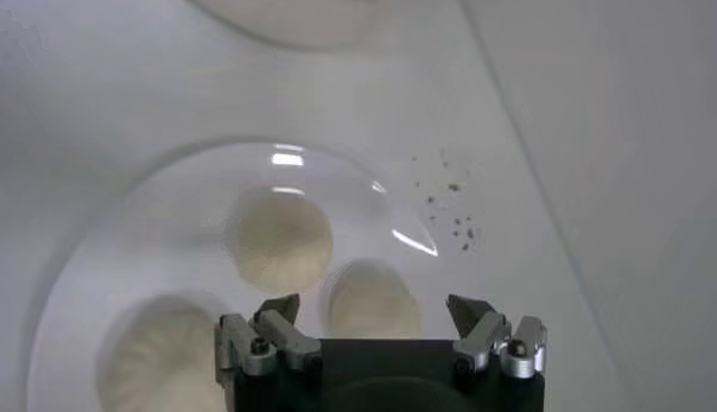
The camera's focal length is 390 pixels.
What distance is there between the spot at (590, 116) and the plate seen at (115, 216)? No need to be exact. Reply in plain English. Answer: It comes to 49 centimeters.
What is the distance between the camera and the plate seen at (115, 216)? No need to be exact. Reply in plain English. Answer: Estimated at 27 centimeters.
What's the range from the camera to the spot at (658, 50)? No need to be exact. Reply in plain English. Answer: Close to 39 centimeters.
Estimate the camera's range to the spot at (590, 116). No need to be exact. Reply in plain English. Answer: The depth is 46 centimeters.
